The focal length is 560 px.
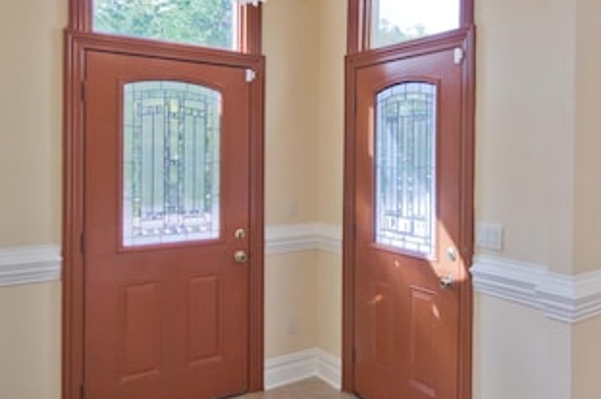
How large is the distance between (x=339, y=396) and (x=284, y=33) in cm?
236

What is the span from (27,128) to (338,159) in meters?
1.73

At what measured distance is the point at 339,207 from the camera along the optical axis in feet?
12.2

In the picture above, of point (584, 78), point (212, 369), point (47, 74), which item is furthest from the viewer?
point (212, 369)

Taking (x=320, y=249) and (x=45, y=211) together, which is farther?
(x=320, y=249)

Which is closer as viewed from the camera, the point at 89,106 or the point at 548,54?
the point at 548,54

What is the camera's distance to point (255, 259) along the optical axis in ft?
12.2

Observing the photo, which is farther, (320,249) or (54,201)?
(320,249)

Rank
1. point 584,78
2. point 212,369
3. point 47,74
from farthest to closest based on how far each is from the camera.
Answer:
point 212,369 > point 47,74 > point 584,78

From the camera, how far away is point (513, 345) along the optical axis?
250cm

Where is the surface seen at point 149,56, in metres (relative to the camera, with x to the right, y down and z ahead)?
(-0.82, -0.80, 3.24)

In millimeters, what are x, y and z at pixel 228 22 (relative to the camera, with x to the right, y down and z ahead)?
(-431, -1114, 3536)

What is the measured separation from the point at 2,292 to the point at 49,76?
108 cm

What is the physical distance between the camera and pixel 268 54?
363 centimetres

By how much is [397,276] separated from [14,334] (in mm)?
1966

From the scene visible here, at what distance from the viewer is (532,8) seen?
2.31 meters

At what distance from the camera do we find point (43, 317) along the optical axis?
10.4 feet

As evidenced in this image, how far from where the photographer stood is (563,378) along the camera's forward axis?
2151 mm

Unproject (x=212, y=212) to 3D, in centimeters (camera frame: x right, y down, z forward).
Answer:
(-50, 7, 355)

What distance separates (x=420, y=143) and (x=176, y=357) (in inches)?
74.7

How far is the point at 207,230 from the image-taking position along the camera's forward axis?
3541 millimetres

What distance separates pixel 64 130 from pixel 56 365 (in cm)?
121

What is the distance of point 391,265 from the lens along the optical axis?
10.8 ft
